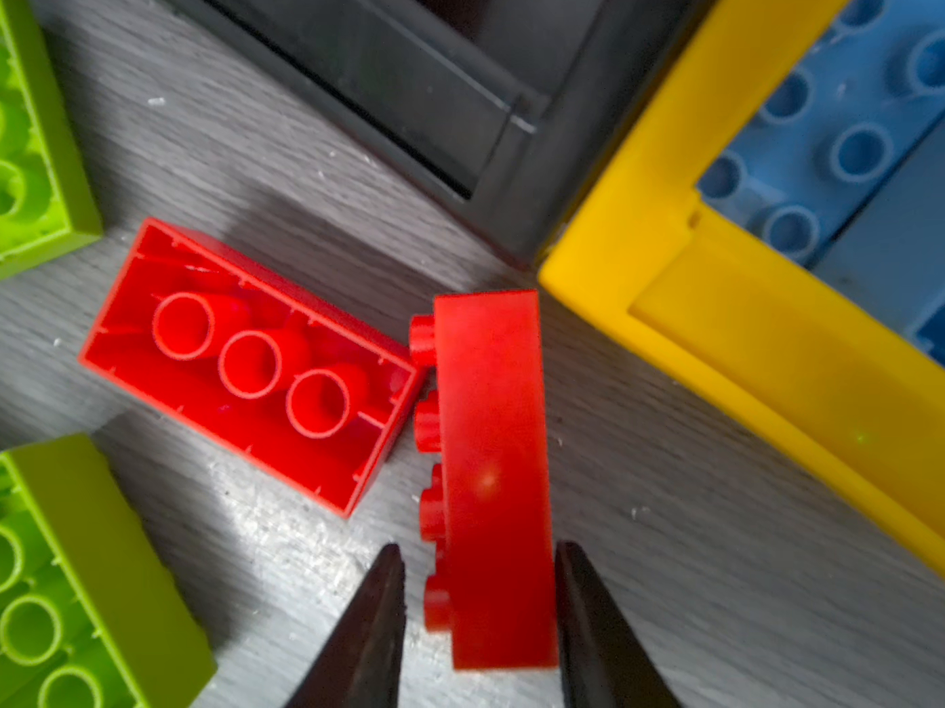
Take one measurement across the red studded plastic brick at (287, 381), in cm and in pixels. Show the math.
True size ≈ 6.6 cm
Opposite edges: (115, 282), (392, 442)
Size in the image = sqrt((392 - 115)^2 + (442 - 282)^2) = 320 px
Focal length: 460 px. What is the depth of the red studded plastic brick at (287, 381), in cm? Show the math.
Distance = focal length * true size / size in the image = 460 * 6.6 / 320 = 9.5 cm
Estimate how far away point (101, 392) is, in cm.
11.7
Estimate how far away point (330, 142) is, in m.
0.117
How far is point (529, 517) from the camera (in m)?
0.081
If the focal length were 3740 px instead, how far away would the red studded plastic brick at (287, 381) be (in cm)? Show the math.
Distance = focal length * true size / size in the image = 3740 * 6.6 / 320 = 77.1 cm
